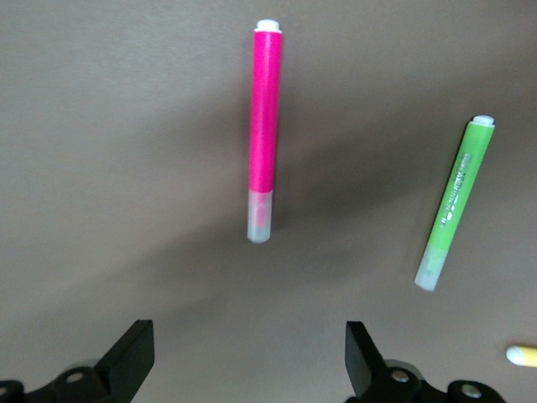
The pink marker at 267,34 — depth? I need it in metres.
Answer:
0.172 metres
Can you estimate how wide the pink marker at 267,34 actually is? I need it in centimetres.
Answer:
1.5 centimetres
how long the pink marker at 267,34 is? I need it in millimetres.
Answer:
134 millimetres
